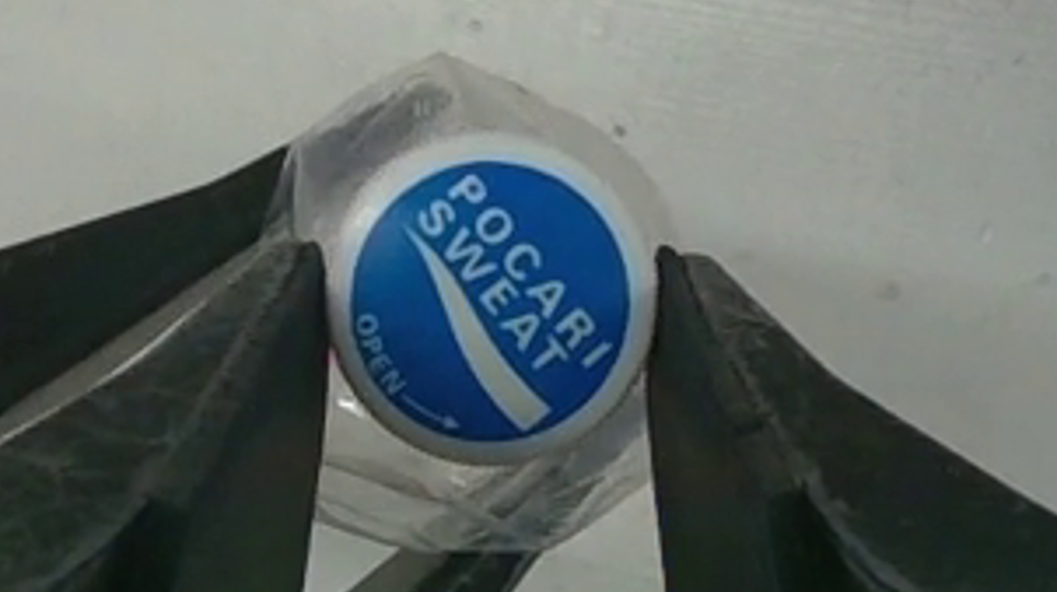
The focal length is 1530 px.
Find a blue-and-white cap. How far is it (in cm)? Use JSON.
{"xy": [484, 257], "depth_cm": 13.4}
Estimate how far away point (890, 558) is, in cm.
7.2
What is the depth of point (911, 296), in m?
0.451
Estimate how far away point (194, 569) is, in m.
0.085
